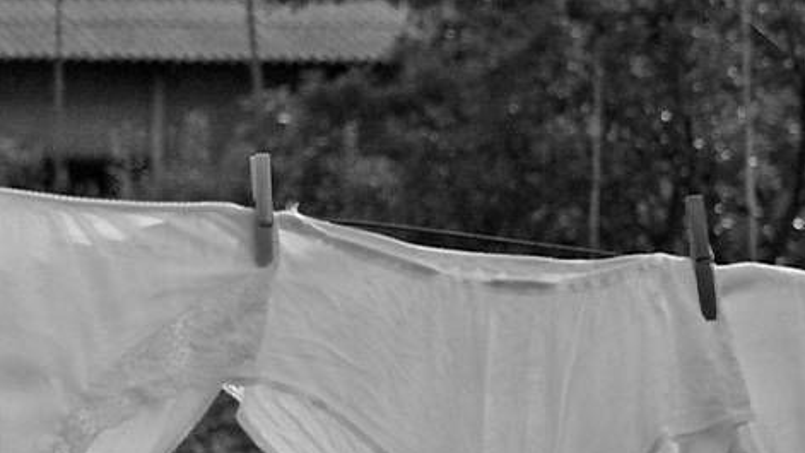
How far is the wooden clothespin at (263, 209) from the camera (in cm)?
454.3
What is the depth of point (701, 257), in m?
4.586
